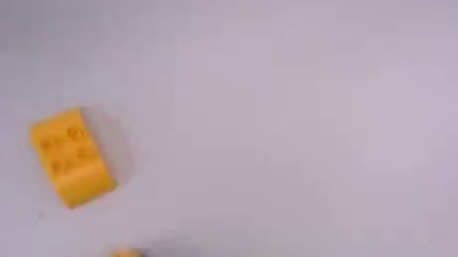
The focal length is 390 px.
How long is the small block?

0.059 metres.

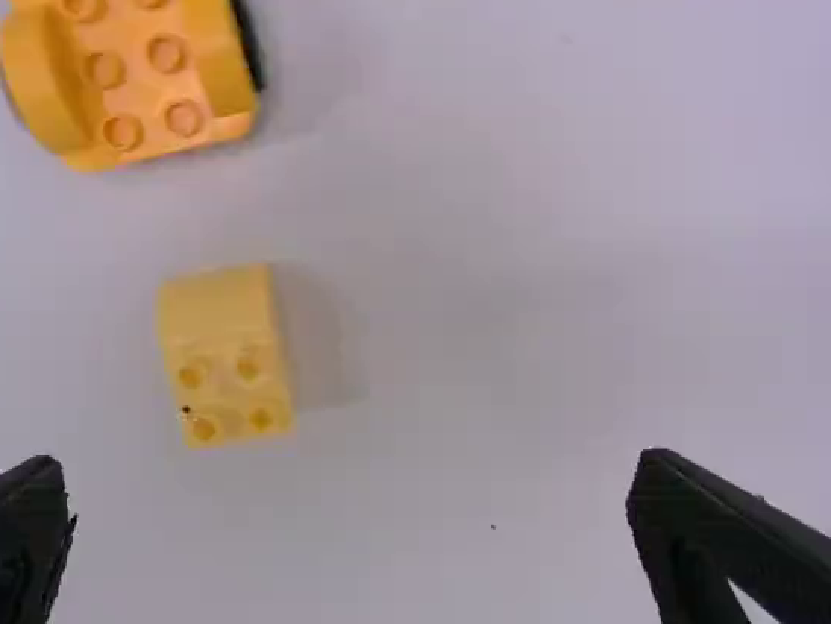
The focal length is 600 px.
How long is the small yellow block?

0.048 metres.

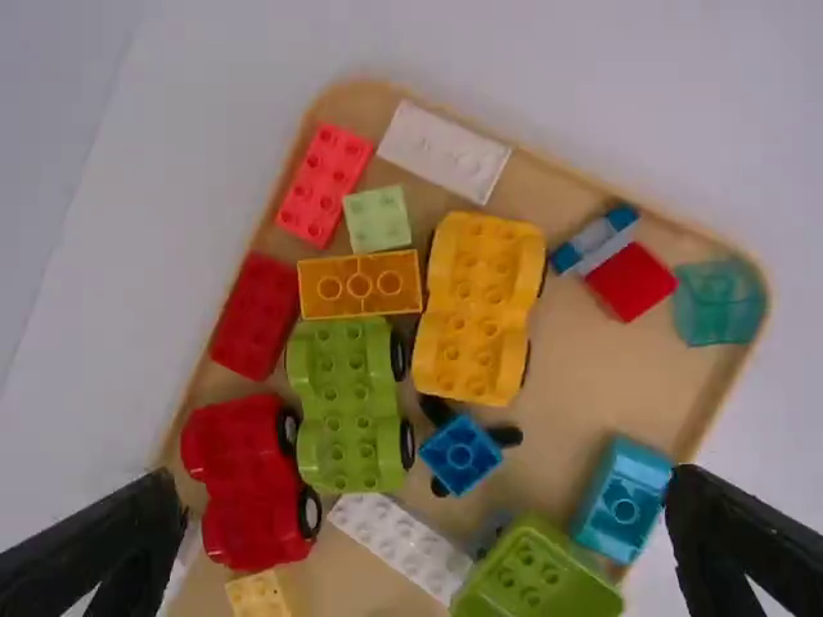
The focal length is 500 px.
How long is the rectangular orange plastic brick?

0.065 metres.

